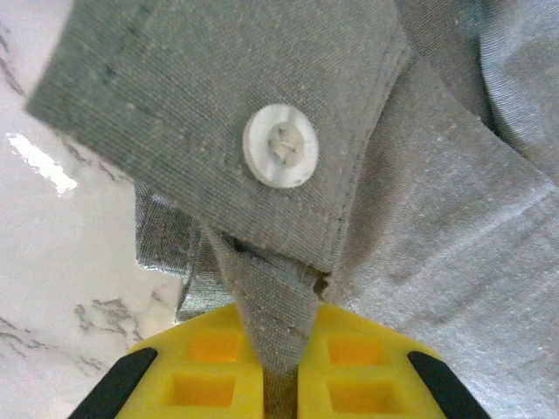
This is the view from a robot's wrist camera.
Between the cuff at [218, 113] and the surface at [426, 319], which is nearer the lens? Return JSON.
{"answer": "cuff at [218, 113]"}

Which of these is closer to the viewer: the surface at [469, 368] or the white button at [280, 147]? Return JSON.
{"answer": "white button at [280, 147]"}

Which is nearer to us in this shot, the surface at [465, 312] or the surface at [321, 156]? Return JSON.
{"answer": "surface at [321, 156]"}

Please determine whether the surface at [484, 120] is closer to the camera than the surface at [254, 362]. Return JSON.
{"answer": false}

